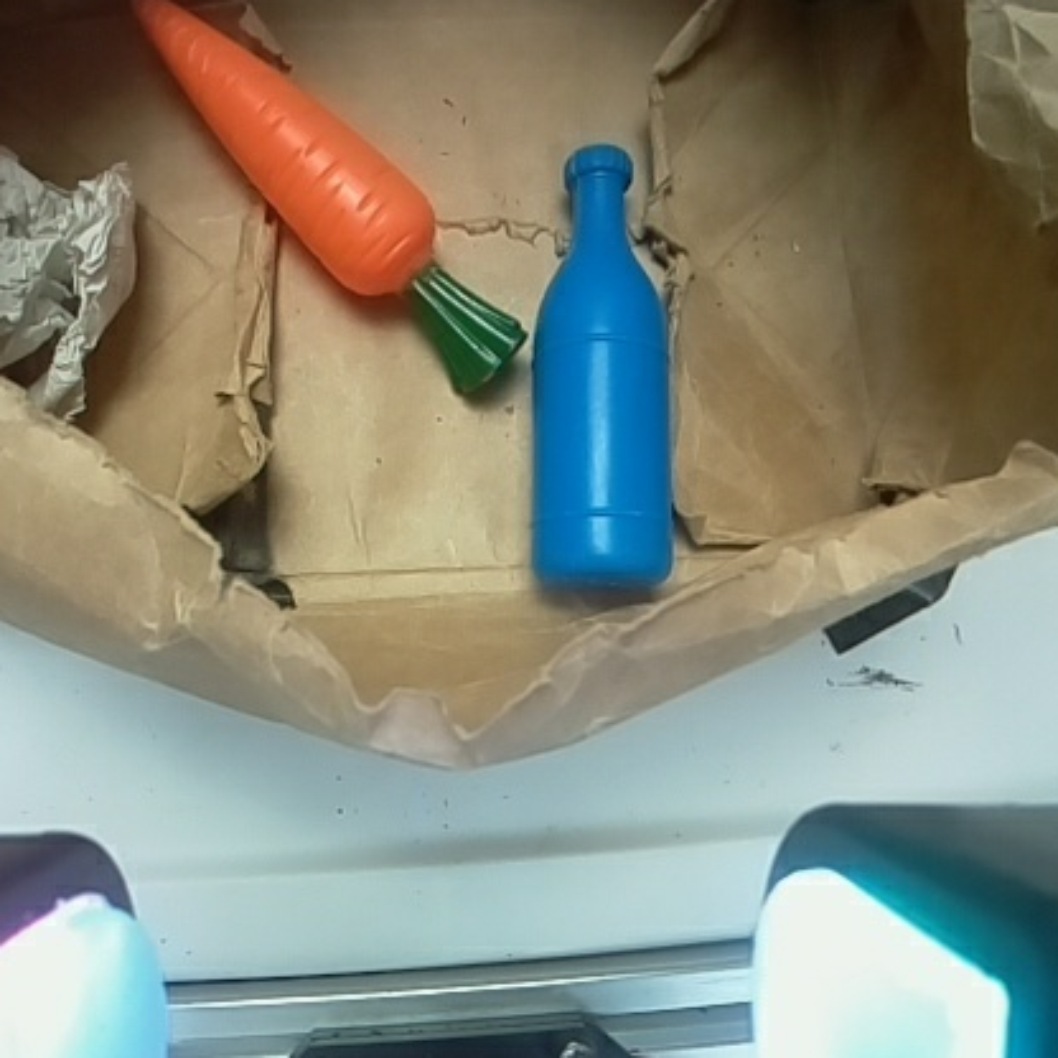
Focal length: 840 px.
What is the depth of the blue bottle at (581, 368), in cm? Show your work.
Physical size ≈ 3.2 cm
Endpoints: (532, 368), (667, 368)
Size in the image = 667 − 532 = 135 px
Distance = focal length × physical size / size in the image = 840 × 3.2 / 135 = 19.9 cm
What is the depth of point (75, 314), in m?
0.193
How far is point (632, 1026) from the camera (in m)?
0.202
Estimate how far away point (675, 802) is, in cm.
20.9
